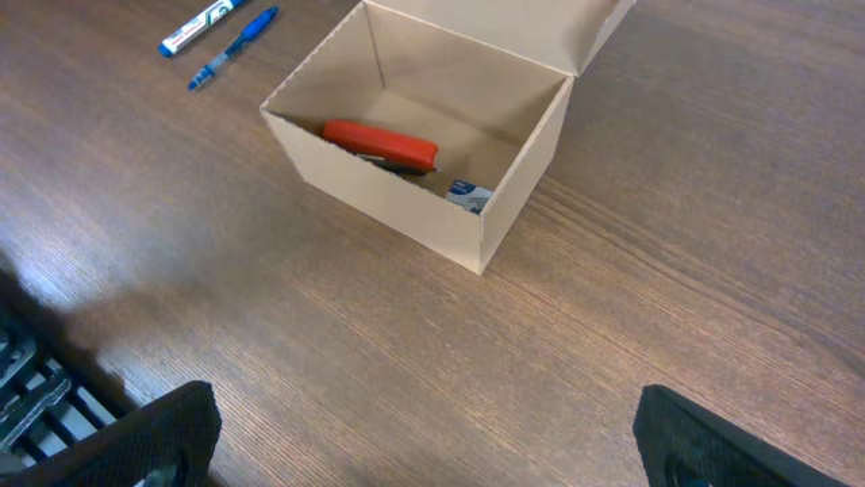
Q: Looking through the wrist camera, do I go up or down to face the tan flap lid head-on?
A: up
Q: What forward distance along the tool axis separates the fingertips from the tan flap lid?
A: 30.6 cm
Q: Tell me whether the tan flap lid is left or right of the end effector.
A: right
